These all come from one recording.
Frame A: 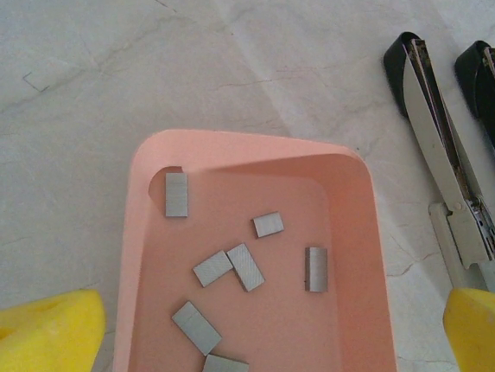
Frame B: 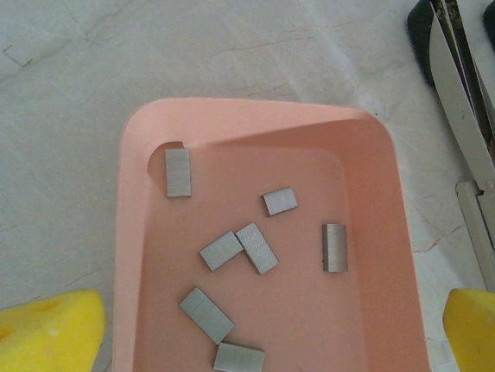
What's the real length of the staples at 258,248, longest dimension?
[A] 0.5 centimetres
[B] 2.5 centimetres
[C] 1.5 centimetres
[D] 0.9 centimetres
[B] 2.5 centimetres
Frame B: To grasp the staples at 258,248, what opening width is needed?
1.1 centimetres
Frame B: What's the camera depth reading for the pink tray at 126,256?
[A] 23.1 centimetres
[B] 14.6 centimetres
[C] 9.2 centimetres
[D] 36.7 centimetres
[B] 14.6 centimetres
